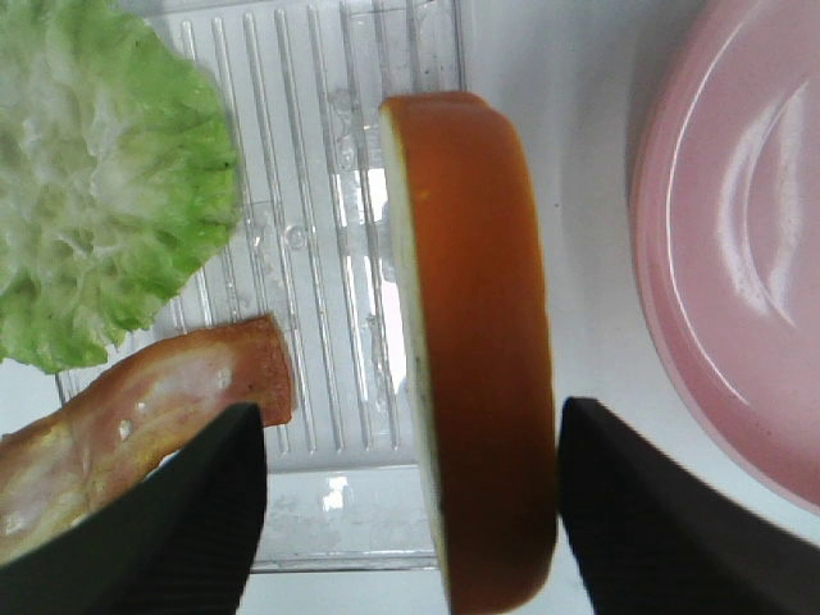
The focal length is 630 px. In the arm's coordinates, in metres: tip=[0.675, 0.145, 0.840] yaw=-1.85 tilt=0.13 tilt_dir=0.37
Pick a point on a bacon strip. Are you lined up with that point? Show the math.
Bacon strip: at (67, 464)
Where the gripper would land: (426, 287)
Offset right in the image ≈ -0.106 m
Offset up in the image ≈ -0.045 m
Image right, in the arm's axes = (cos(yaw), sin(yaw)) = (cos(-1.85), sin(-1.85)) = (-0.276, -0.961)
Image up, in the arm's axes = (-sin(yaw), cos(yaw)) = (0.961, -0.276)
Move = offset right × image right + offset up × image up = -0.106 × (-0.276, -0.961) + (-0.045) × (0.961, -0.276) = (-0.014, 0.114) m
Target = tip + move = (0.675, 0.145) + (-0.014, 0.114) = (0.661, 0.259) m
Distance to move = √((-0.014)² + 0.114²) = 0.115 m
Lined up (within 0.02 m)? 0.115 ≥ 0.02, so no
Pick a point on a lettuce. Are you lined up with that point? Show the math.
Lettuce: at (118, 154)
Where the gripper would land: (426, 287)
Offset right in the image ≈ -0.101 m
Offset up in the image ≈ 0.045 m
Image right, in the arm's axes = (cos(yaw), sin(yaw)) = (cos(-1.85), sin(-1.85)) = (-0.276, -0.961)
Image up, in the arm's axes = (-sin(yaw), cos(yaw)) = (0.961, -0.276)
Move = offset right × image right + offset up × image up = -0.101 × (-0.276, -0.961) + 0.045 × (0.961, -0.276) = (0.071, 0.085) m
Target = tip + move = (0.675, 0.145) + (0.071, 0.085) = (0.746, 0.230) m
Distance to move = √(0.071² + 0.085²) = 0.111 m
Lined up (within 0.02 m)? 0.111 ≥ 0.02, so no
